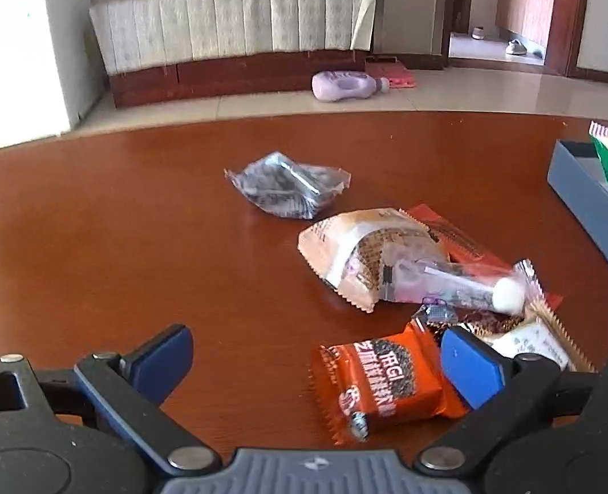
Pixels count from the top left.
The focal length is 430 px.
- real distance the TV cabinet at column 234, row 23 to the tan cake packet at column 365, row 254: 1693 millimetres
- Euclidean the orange packet at column 385, row 385–the purple bottle at column 348, row 85: 1690 millimetres
- viewer distance to the orange packet at column 385, row 385: 181 millimetres
- the dark packet at column 288, row 185 depth value: 308 millimetres
